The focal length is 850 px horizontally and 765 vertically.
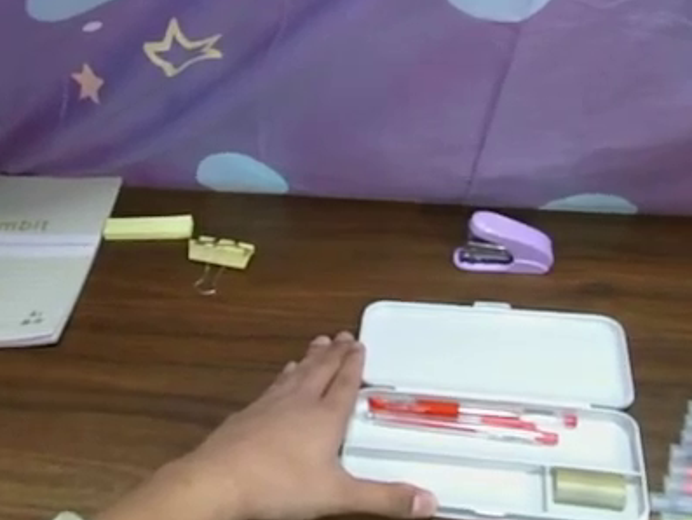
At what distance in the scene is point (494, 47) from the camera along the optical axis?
583mm

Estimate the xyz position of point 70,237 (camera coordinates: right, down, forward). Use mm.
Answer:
(-244, -24, 767)

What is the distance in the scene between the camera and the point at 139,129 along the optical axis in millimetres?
737

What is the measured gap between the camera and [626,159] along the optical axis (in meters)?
0.69

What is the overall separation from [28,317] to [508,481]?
395 mm

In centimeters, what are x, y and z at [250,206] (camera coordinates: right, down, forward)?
(-8.9, -5.7, 80.1)

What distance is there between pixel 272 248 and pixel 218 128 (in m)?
0.13

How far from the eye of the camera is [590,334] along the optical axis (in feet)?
2.22

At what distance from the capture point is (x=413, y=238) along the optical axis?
76.2 centimetres

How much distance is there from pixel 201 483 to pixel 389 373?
19.8cm

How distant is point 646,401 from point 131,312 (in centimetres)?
40.6

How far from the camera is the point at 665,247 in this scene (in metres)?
0.76

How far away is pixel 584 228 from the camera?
2.524 ft

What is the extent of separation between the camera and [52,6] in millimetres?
552

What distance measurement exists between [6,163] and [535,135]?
48.9cm

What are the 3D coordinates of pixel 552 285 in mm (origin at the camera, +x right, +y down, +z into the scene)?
(171, 22, 719)

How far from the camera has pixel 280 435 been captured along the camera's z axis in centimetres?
54.3
